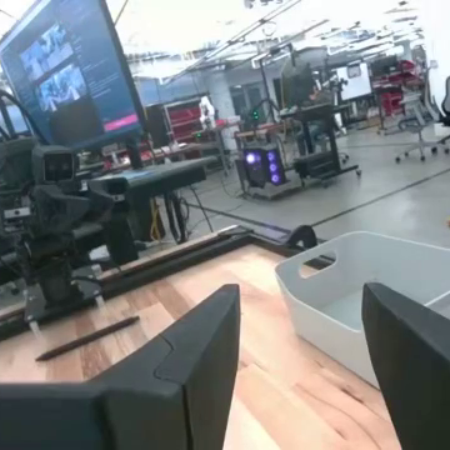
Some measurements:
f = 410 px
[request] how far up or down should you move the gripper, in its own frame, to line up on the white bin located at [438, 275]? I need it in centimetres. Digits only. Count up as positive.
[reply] -13.9
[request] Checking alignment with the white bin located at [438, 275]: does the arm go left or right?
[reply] right
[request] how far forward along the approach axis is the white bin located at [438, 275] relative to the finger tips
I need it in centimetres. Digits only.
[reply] 28.0
